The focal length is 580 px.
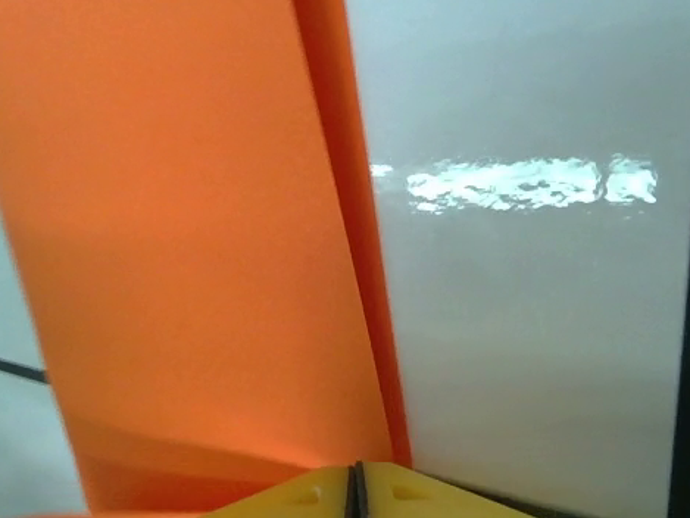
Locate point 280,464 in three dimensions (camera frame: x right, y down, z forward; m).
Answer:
(-0.012, 0.039, 0.110)

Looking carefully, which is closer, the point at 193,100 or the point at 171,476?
the point at 193,100

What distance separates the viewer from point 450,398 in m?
0.090

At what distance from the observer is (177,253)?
0.112 m

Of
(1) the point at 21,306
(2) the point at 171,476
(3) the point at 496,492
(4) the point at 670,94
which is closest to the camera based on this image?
(4) the point at 670,94

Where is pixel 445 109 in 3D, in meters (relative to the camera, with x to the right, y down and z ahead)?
(0.014, -0.021, 0.082)

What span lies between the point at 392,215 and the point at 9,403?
13.7cm

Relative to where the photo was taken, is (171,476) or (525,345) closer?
(525,345)

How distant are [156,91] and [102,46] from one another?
1.7cm

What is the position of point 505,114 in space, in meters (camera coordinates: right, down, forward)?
(0.021, -0.019, 0.078)

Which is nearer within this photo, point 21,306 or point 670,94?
point 670,94

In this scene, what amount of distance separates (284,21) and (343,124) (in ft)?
0.061

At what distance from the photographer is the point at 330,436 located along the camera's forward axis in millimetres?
102

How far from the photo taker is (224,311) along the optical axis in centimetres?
10.9

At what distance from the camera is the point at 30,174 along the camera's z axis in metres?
0.133

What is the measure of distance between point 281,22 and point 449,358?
58mm

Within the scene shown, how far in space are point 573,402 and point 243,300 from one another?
5.8 centimetres

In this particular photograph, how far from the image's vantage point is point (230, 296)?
107mm

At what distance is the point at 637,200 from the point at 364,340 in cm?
4.5

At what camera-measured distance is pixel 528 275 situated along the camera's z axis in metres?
0.081

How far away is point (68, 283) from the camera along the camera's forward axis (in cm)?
13.3

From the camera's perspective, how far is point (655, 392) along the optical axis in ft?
0.245

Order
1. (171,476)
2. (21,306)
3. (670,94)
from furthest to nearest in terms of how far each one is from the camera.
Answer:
(21,306) → (171,476) → (670,94)
